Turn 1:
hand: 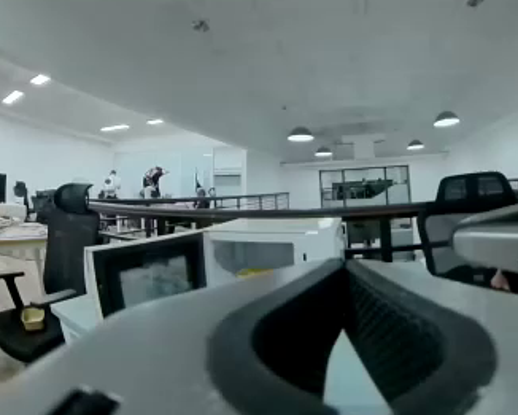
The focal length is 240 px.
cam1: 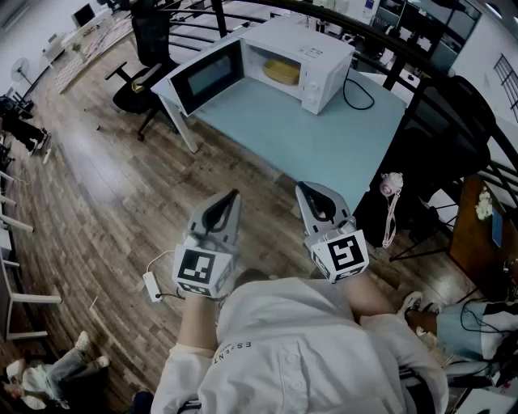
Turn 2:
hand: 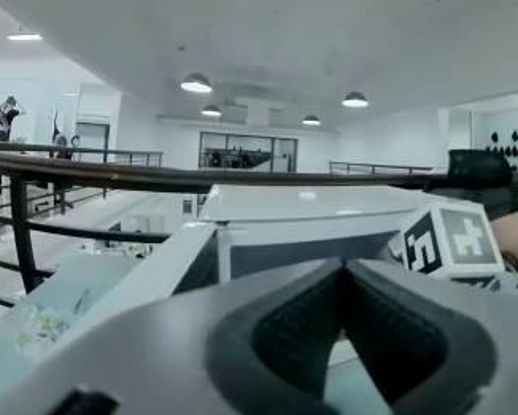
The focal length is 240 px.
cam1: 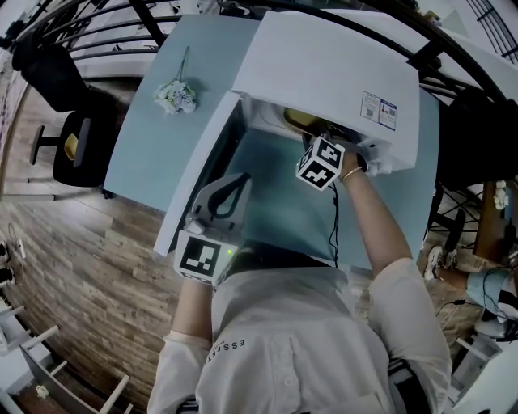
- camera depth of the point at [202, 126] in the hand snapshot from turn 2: 6.47 meters
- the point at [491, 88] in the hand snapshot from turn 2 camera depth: 1.96 meters
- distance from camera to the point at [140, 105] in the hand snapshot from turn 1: 2.97 meters
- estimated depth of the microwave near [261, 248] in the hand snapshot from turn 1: 1.02 meters
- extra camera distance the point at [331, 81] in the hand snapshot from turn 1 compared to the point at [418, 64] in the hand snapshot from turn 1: 1.11 meters
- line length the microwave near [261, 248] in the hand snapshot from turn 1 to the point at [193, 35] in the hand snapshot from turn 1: 3.52 meters
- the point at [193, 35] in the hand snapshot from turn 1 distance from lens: 3.11 meters
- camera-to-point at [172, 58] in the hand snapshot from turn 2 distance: 4.56 meters
